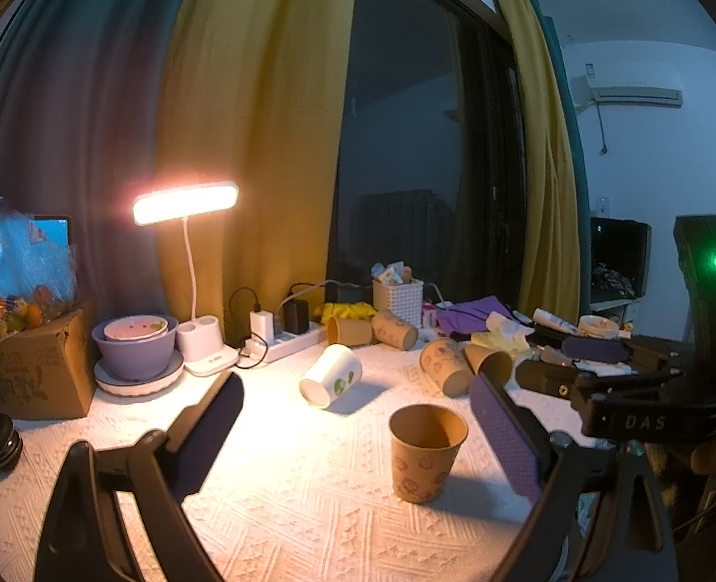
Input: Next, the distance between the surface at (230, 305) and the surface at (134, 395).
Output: I'd say 27.2 centimeters.
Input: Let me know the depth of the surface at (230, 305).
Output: 57.2 centimeters, roughly.
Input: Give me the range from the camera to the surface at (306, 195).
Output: Maybe 59.4 centimeters.
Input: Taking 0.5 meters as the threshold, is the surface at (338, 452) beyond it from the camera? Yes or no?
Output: no
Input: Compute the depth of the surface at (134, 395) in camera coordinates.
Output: 34.9 centimeters.
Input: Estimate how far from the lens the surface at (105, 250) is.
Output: The surface at (105, 250) sits about 41.8 centimeters away.
